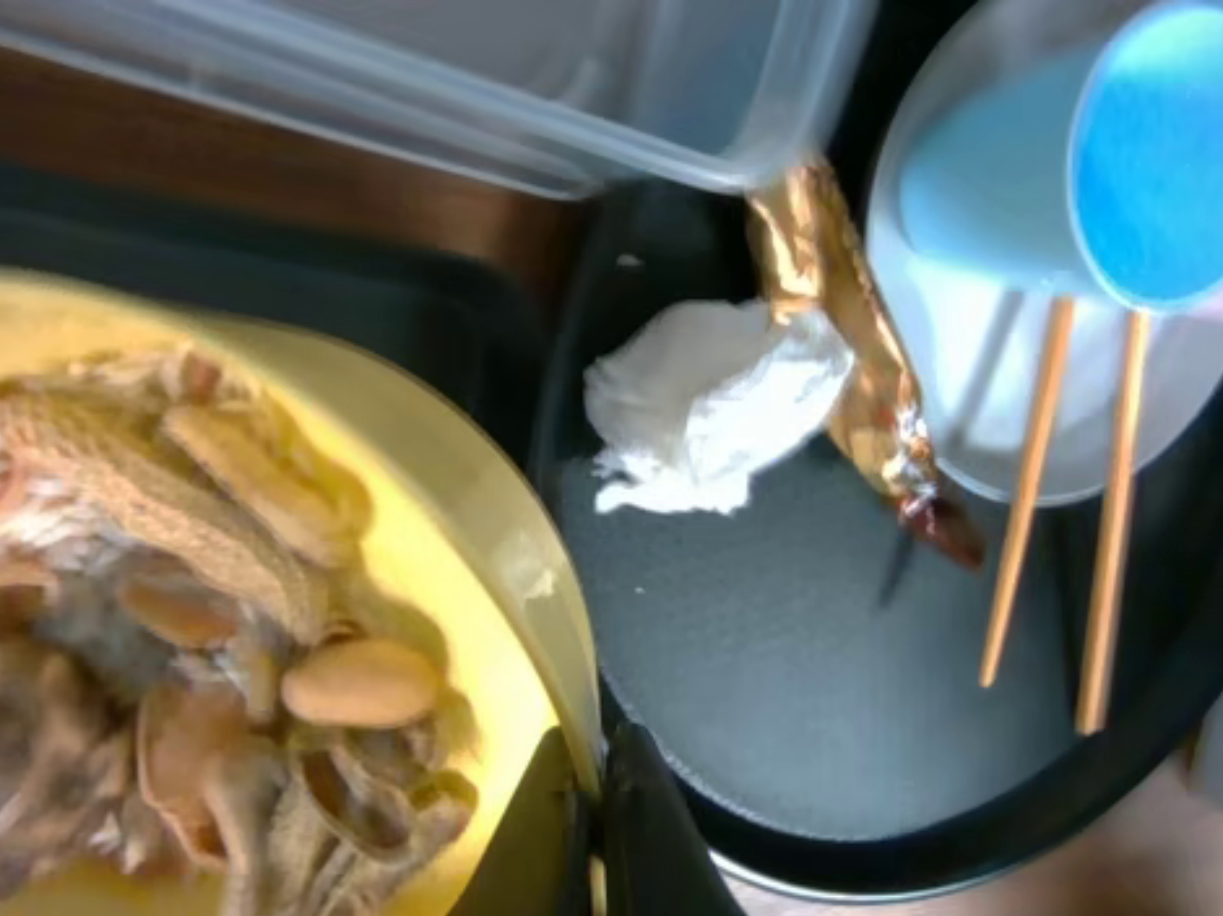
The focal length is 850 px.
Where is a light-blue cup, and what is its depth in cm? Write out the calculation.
Position in the image: (1104, 167)
Endpoints: (1049, 57), (1175, 308)
Size in pixels = sqrt((1175 - 1049)^2 + (308 - 57)^2) = 281 px
Real size: about 7.7 cm
Depth = focal length * real size / size in pixels = 850 * 7.7 / 281 = 23.3 cm
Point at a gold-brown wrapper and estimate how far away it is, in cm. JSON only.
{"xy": [802, 235], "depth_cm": 25.9}
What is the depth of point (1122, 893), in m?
0.42
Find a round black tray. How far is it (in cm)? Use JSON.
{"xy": [883, 781], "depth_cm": 35.1}
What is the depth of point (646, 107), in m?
0.25
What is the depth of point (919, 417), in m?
0.28
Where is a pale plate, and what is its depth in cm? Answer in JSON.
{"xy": [971, 323], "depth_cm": 31.4}
